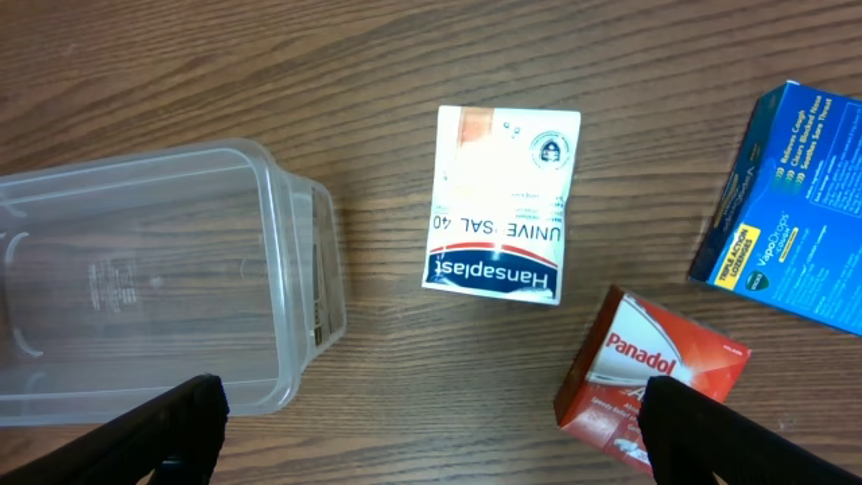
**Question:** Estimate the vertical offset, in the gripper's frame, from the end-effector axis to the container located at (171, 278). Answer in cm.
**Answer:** The up/down move of the end effector in its own frame that lines it up with the container located at (171, 278) is 9.1 centimetres down.

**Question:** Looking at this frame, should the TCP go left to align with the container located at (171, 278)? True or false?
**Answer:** true

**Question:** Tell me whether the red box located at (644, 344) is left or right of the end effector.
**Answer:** The red box located at (644, 344) is positioned to the gripper's right.

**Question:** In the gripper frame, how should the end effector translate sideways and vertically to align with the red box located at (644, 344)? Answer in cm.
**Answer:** In gripper coordinates, pointing the fingers straight at the red box located at (644, 344) calls for a shift of 11.9 centimetres right and 8.0 centimetres down.

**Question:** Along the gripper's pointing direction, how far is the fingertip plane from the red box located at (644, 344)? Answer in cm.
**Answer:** The along-axis distance from the fingertips to the red box located at (644, 344) works out to 12.3 centimetres.

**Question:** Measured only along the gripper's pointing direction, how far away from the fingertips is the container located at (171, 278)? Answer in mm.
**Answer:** Along the gripper's pointing direction, the container located at (171, 278) lies ahead of the fingertips by 214 millimetres.

